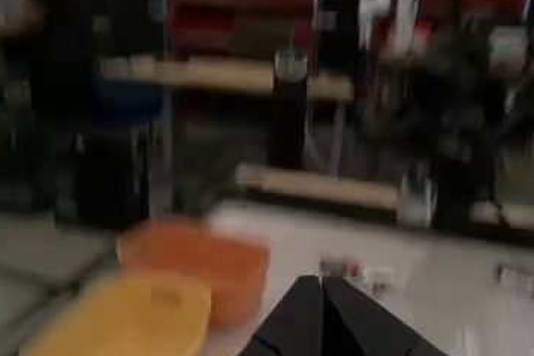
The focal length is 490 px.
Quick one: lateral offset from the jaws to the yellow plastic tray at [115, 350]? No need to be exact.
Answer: left by 16 centimetres
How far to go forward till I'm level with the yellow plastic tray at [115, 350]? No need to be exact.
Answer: 28 centimetres
